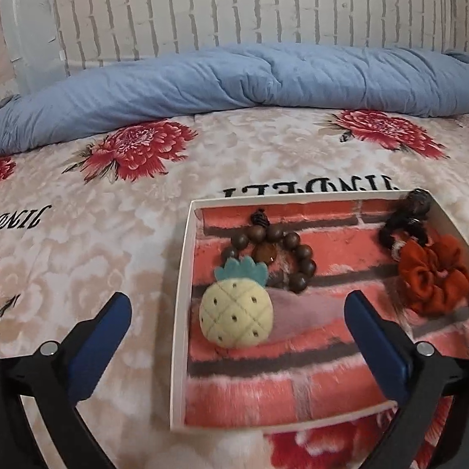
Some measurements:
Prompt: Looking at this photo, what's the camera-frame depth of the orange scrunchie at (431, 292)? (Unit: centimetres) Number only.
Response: 19.2

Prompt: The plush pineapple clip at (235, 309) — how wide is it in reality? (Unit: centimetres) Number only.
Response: 5.4

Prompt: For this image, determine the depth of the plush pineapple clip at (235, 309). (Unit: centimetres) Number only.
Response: 18.6

